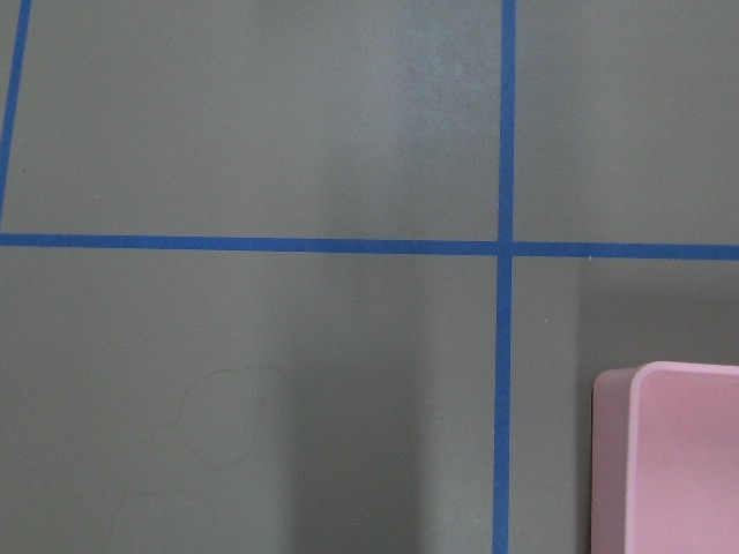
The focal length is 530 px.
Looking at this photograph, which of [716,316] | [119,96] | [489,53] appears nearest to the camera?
[716,316]

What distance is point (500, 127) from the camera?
0.386 metres

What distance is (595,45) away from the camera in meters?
0.384

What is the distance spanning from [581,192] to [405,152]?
12.7 cm

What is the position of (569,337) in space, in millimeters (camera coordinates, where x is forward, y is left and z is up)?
(362, -135, -42)

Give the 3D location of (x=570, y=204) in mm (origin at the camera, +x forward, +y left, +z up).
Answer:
(373, -140, 49)

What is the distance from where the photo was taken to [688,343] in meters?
0.352

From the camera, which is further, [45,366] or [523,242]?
[45,366]

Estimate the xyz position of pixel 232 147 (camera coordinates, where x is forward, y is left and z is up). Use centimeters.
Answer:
(41.1, 10.6, 9.9)

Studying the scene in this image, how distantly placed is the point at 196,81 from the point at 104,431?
0.911 ft

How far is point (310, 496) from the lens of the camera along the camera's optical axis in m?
0.372

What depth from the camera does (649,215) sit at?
365 millimetres

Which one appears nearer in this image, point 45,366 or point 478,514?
point 478,514

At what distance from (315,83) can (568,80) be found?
186mm

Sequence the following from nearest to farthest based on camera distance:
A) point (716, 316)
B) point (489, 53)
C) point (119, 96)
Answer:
point (716, 316), point (489, 53), point (119, 96)

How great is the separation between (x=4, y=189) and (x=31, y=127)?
2.20 inches

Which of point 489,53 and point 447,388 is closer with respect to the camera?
point 447,388

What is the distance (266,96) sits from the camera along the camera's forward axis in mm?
413

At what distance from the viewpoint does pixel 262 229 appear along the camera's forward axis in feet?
1.313

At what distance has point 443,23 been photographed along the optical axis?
1.315 feet

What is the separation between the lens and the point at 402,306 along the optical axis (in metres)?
0.380

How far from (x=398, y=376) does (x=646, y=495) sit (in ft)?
0.574

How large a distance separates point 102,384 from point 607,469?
352mm
